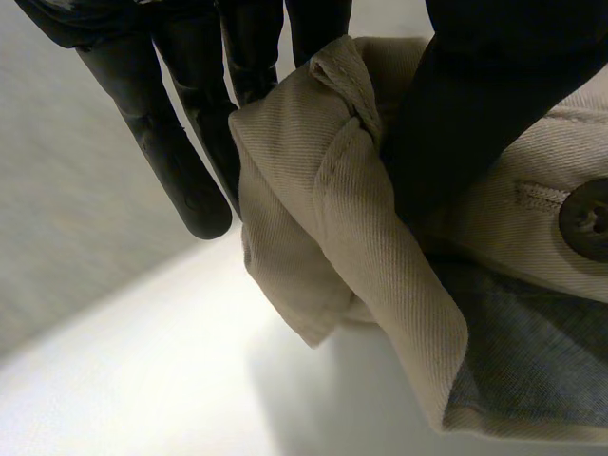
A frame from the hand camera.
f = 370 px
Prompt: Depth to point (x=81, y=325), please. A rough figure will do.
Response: It's roughly 58 centimeters from the lens.

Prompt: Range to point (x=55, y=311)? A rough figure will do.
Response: Its depth is about 63 centimeters.

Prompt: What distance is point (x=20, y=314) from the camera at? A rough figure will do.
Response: 61 centimeters.

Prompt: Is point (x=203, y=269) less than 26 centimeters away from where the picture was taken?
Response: no

